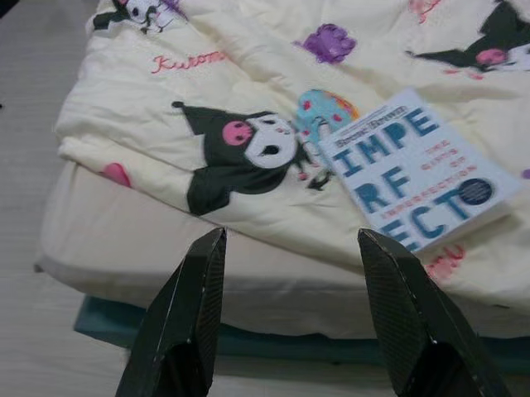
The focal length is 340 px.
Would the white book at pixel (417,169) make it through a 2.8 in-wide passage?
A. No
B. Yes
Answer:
A.
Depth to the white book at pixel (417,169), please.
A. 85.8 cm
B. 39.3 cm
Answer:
B.
